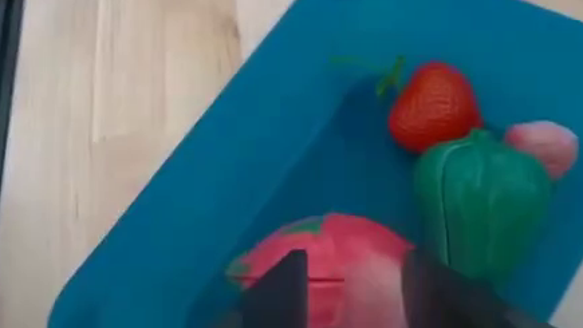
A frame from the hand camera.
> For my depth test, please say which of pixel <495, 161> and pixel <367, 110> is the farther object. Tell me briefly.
Probably pixel <367, 110>.
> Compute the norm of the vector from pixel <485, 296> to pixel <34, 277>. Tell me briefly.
Just about 23.0 centimetres.
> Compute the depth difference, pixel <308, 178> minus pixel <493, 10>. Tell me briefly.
By about 4.5 centimetres.
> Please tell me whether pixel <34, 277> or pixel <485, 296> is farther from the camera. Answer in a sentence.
Pixel <34, 277> is the farther one.
